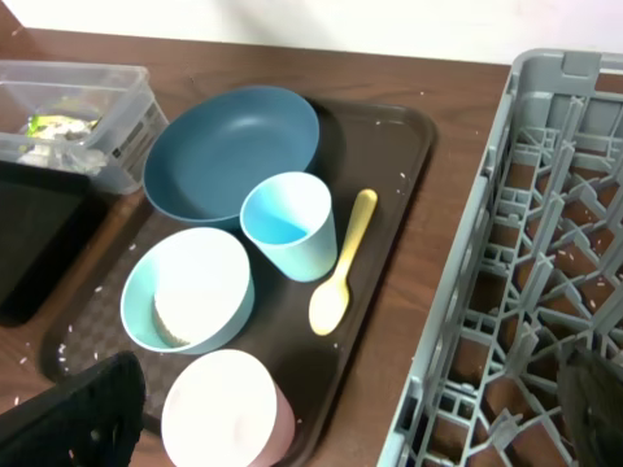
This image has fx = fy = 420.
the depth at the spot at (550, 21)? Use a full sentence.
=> The z-distance from the camera to the spot at (550, 21) is 17.6 in.
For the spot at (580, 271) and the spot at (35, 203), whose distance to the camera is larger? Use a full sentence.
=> Ranking the spot at (580, 271) and the spot at (35, 203) by depth, the farther comes out as the spot at (35, 203).
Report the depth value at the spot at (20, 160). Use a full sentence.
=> The camera's distance to the spot at (20, 160) comes out to 21.5 in.
